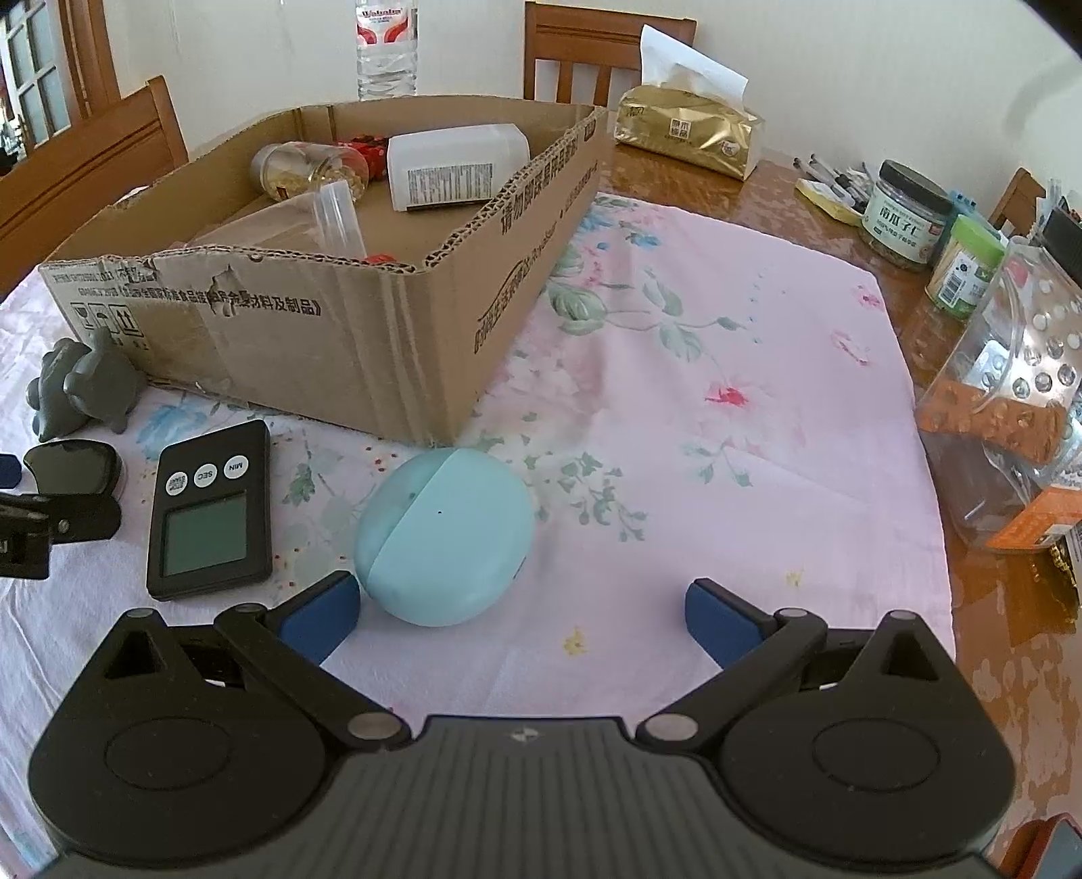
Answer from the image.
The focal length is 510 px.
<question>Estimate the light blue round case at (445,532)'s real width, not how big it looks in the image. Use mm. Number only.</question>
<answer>44</answer>
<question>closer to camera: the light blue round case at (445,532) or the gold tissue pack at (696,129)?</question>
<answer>light blue round case</answer>
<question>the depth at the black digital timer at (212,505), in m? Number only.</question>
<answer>0.155</answer>
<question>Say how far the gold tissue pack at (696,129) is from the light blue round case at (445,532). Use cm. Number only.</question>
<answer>42.4</answer>
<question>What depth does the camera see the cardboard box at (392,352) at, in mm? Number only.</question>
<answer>138</answer>
